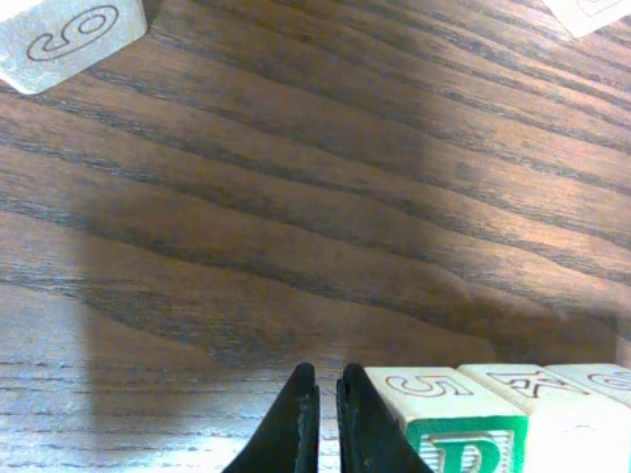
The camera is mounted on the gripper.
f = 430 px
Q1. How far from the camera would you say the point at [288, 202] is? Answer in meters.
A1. 0.105

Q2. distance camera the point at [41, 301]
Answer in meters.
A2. 0.093

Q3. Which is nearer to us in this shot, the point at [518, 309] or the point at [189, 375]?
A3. point at [189, 375]

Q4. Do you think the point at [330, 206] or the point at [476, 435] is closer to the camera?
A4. point at [476, 435]

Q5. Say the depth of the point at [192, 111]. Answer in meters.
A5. 0.099

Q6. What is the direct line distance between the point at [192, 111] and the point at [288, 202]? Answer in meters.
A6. 0.031

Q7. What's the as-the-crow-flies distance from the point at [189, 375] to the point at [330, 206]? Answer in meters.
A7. 0.053

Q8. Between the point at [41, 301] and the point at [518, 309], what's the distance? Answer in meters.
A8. 0.123

